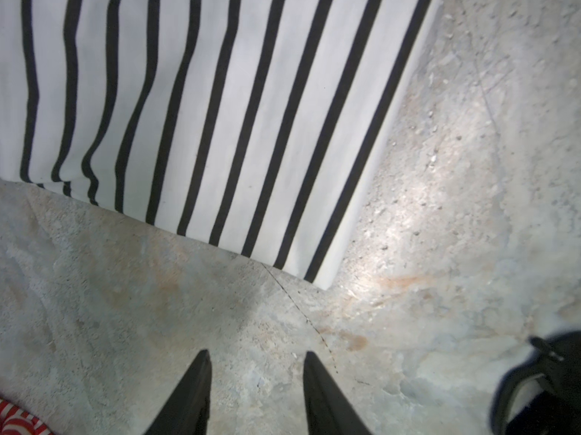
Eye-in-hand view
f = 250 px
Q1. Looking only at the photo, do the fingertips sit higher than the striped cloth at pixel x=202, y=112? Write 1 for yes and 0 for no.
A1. 0

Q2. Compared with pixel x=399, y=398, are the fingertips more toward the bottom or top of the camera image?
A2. top

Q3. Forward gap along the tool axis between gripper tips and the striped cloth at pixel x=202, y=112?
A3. approx. 8.3 cm

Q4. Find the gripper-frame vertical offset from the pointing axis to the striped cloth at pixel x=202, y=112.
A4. 7.5 cm up

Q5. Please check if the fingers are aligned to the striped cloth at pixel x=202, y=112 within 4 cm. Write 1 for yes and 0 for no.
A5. 0

